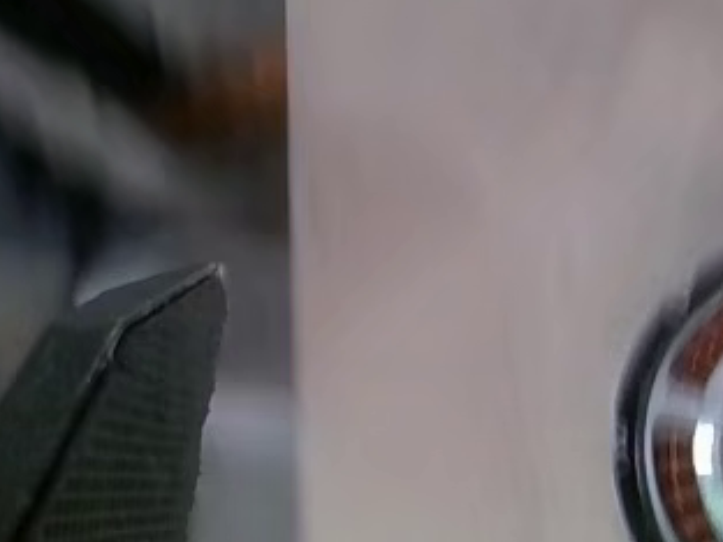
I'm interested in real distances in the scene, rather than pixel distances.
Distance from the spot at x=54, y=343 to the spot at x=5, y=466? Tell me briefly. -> roughly 0.5 inches
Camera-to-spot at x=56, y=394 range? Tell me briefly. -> Looks like 2.8 inches.
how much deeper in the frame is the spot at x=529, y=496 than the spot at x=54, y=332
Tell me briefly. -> Looks like 5.0 inches.
